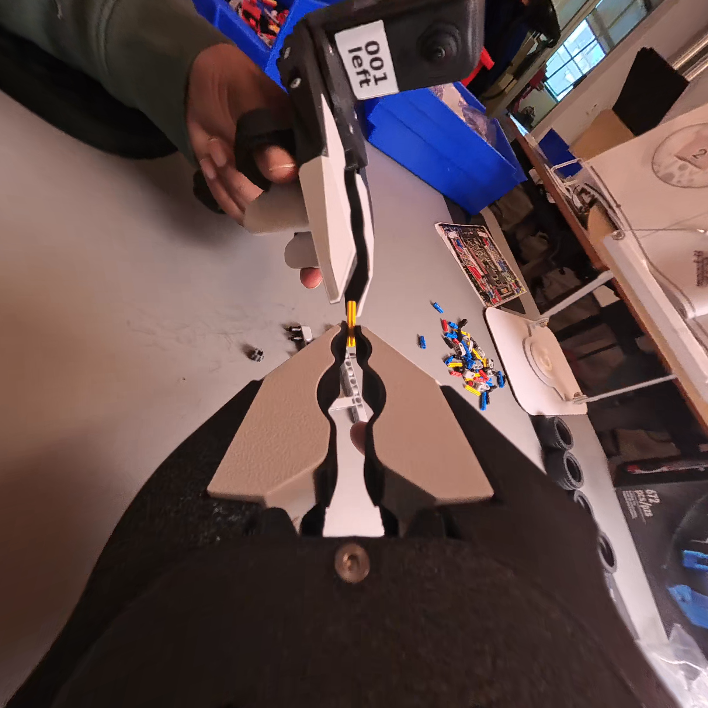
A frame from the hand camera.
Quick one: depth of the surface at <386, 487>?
That's 7.2 cm.
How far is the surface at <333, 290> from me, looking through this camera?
That's 14.0 cm.
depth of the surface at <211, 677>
The camera is 3.8 cm from the surface at <211, 677>.
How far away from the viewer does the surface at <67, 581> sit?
I'd estimate 12.5 cm.
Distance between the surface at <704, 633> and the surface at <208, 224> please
About 66.7 cm, straight-line.
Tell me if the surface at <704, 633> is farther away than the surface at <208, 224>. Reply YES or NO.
YES
